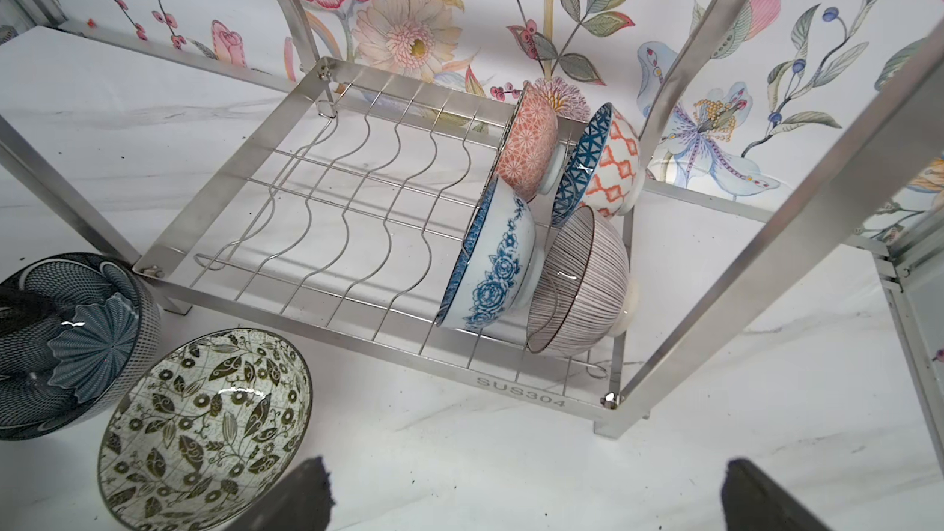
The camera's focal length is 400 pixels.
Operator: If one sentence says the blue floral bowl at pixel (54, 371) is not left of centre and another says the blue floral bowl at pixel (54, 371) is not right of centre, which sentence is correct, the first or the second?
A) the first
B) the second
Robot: B) the second
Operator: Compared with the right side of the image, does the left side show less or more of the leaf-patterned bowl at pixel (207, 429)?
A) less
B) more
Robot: B) more
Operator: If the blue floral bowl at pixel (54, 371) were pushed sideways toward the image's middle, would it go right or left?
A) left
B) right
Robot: B) right
